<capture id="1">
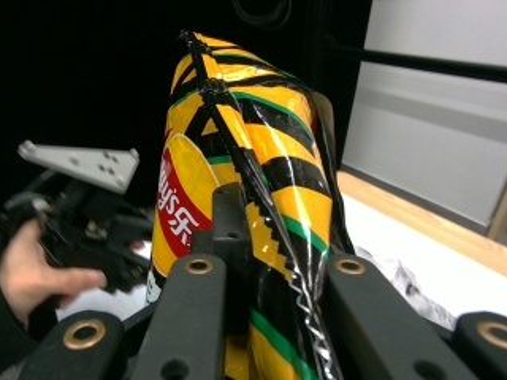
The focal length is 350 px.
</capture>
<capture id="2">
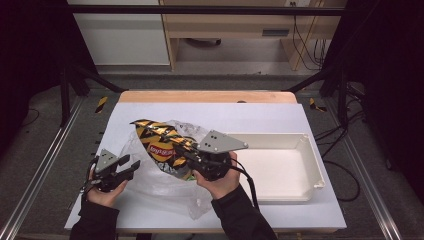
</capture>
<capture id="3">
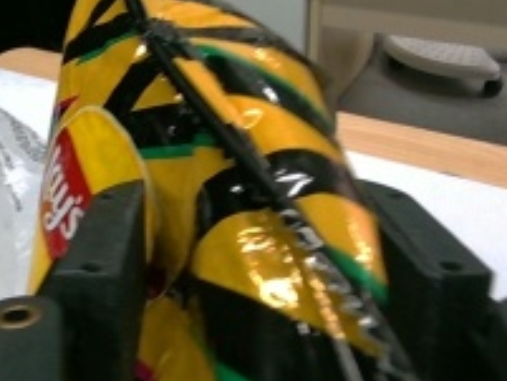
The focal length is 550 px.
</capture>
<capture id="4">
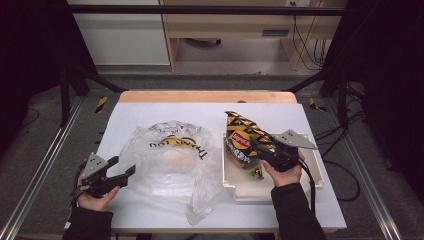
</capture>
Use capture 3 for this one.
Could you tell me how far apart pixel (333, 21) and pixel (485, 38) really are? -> That's roughly 367 millimetres.
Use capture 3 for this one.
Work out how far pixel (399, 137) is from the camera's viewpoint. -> Roughly 475 millimetres.
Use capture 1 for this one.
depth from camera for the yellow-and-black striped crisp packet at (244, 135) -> Around 92 millimetres.
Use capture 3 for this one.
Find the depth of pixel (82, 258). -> About 73 millimetres.
